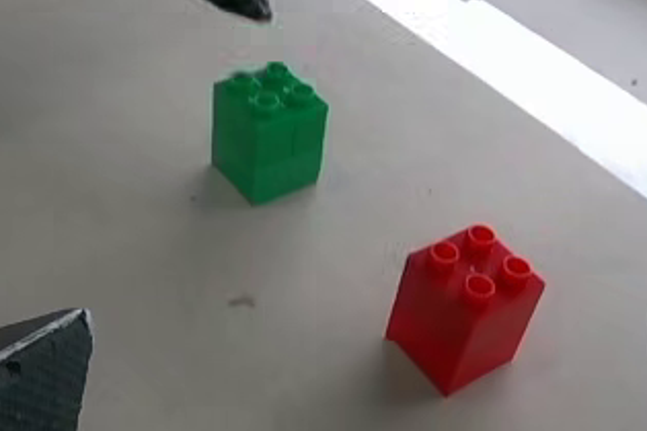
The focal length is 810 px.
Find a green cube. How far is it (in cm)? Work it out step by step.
Position in the image: (268, 118)
Opposite edges: (270, 64), (270, 200)
Apparent span = 200 - 64 = 136 px
Real span ≈ 4.8 cm
Depth = focal length * real span / apparent span = 810 * 4.8 / 136 = 28.6 cm
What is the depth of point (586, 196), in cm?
31.5
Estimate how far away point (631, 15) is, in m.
0.432
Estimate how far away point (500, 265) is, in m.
0.233
